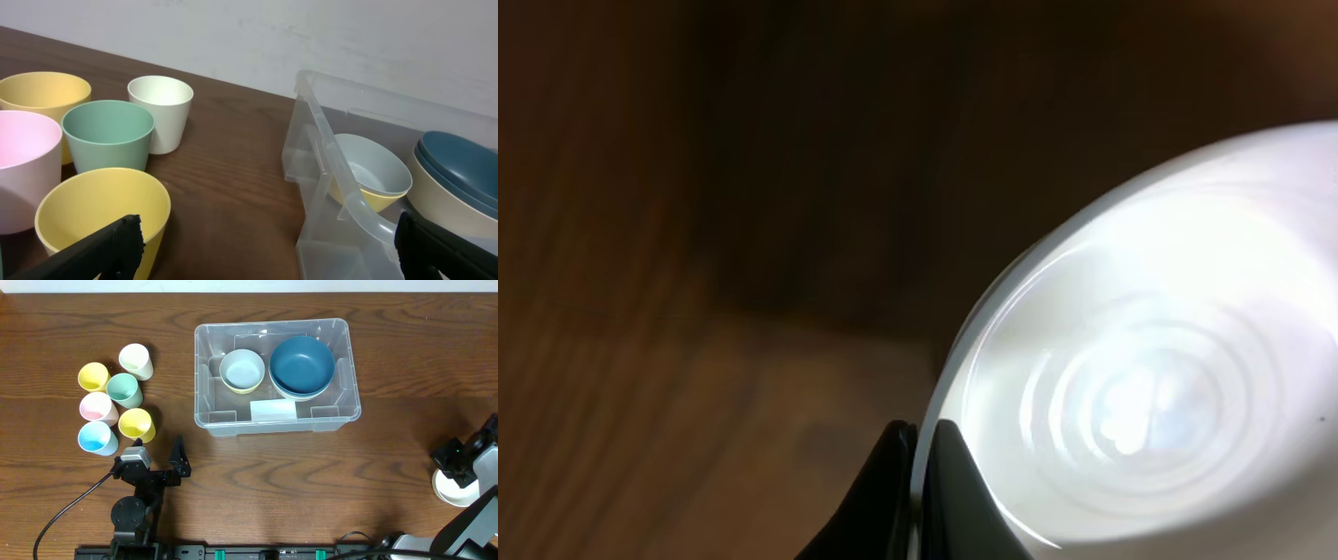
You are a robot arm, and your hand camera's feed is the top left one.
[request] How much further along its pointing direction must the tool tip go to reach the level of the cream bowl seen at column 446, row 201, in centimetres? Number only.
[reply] 18
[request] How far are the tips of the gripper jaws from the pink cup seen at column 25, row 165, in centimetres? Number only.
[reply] 19
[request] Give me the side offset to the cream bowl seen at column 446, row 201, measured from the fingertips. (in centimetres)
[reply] 22 right
